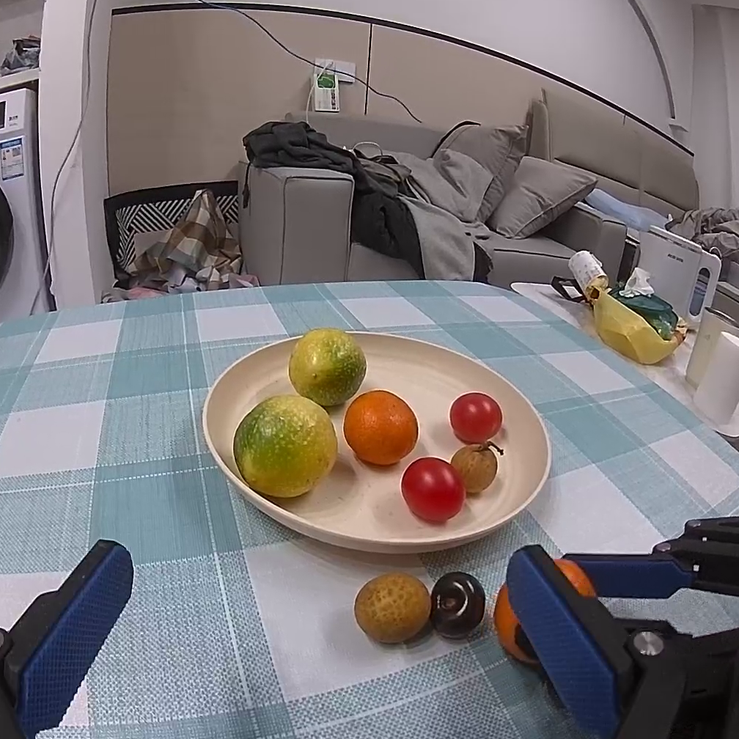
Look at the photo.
How wide should I open the fingers to get around the small red cherry tomato near (431, 485)? Write numbers in words.
One inch
Camera-to-small red cherry tomato near (431, 485) range? Write numbers in words.
Eight inches
